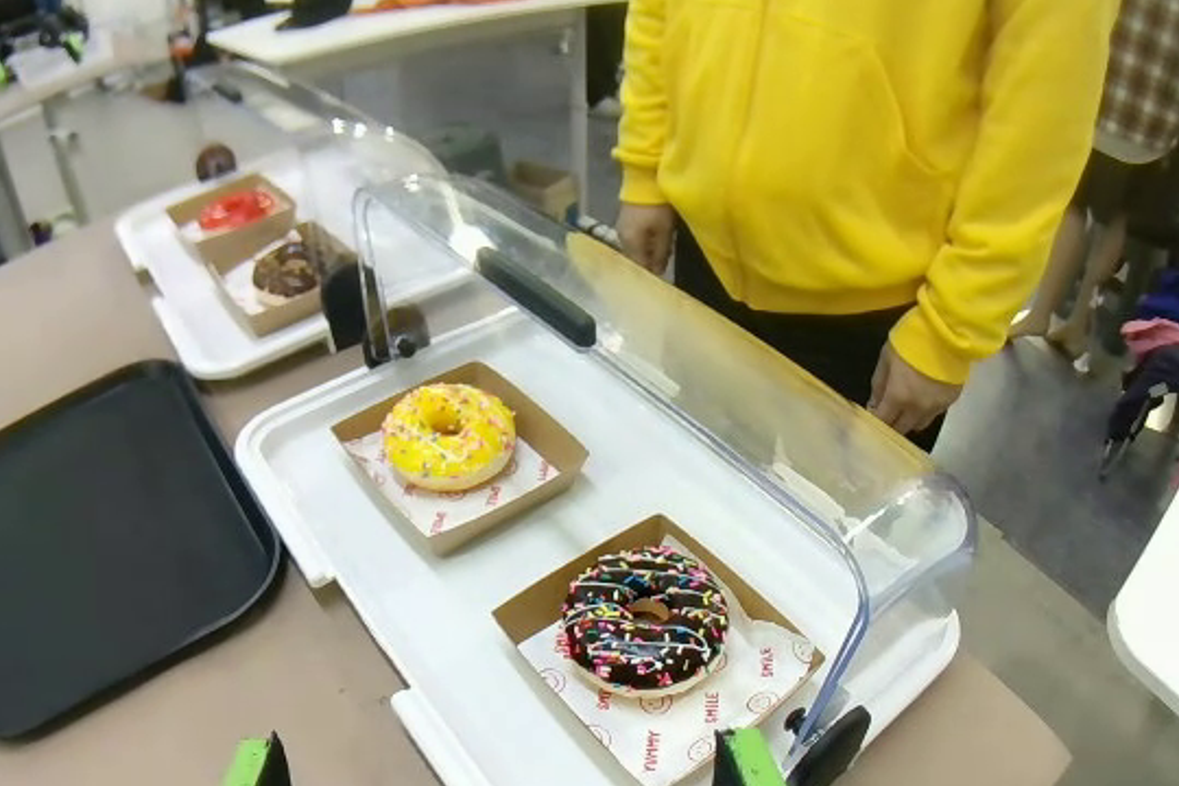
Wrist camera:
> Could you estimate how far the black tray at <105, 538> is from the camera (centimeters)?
roughly 55.6 centimeters
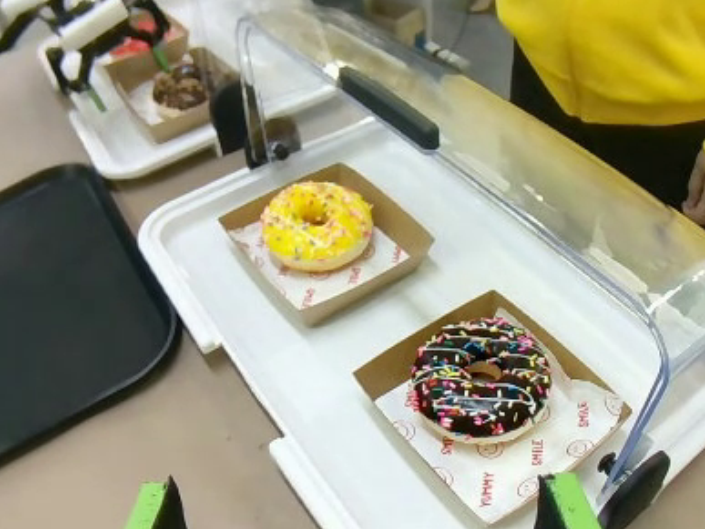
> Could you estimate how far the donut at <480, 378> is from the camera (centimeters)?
roughly 45.2 centimeters
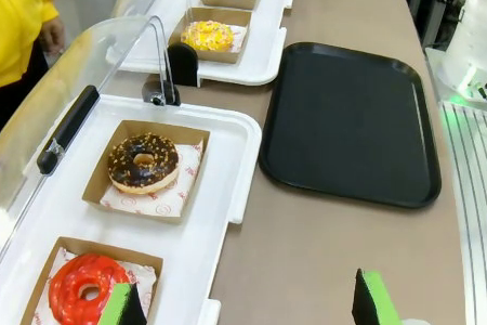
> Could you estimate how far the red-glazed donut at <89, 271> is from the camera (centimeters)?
roughly 39.5 centimeters
